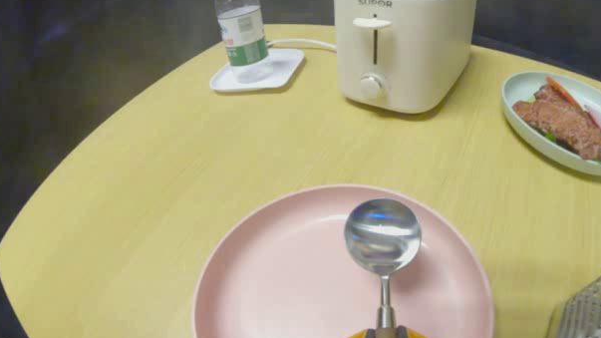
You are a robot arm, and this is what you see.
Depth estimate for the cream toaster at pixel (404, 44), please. 297 mm.
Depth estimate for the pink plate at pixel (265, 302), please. 228 mm.
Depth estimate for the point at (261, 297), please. 231 mm.
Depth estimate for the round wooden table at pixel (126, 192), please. 383 mm.
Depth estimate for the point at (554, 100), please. 306 mm.
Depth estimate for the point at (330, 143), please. 359 mm.
